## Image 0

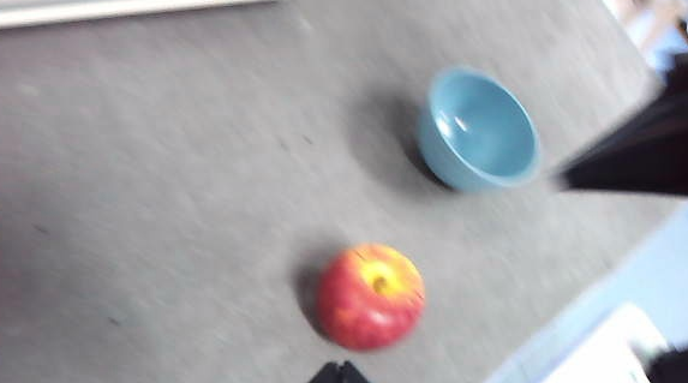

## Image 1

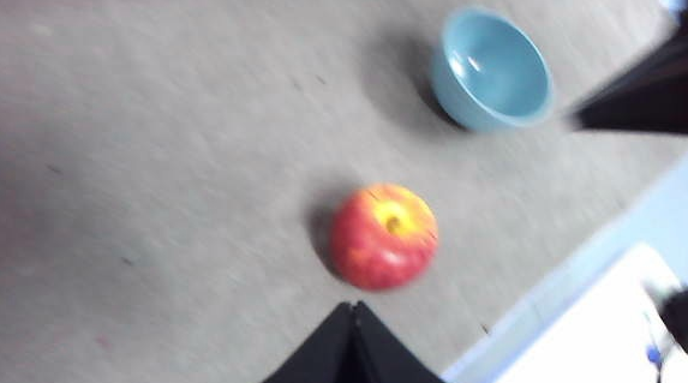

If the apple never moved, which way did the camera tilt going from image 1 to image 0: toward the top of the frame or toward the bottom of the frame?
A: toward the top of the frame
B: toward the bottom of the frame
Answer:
A
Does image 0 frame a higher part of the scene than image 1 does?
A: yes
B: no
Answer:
A
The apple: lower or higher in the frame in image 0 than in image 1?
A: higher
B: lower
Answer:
B
